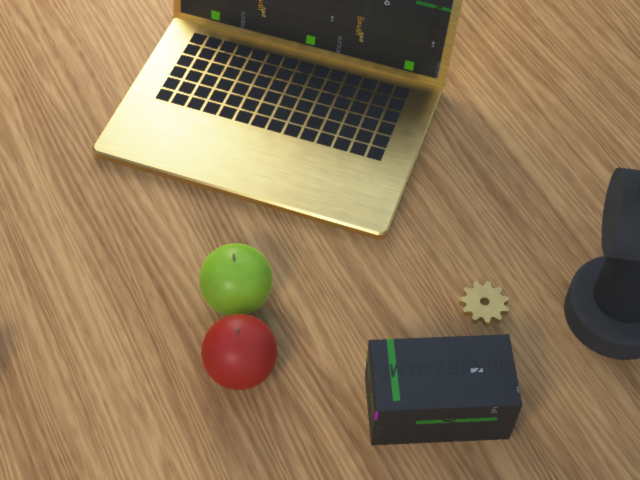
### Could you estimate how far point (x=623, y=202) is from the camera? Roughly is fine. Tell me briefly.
Point (x=623, y=202) sits about 858 mm away.

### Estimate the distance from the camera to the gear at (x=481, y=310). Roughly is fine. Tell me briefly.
The depth is 1014 mm.

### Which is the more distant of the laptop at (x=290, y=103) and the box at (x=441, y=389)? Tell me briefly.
The laptop is more distant.

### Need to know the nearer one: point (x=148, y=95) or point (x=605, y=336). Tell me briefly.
I'd say point (x=605, y=336).

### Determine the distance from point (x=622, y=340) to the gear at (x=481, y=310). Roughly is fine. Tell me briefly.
That's roughly 134 mm.

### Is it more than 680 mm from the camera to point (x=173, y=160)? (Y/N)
Y.

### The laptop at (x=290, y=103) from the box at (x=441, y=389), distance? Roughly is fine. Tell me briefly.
Estimated: 409 mm.

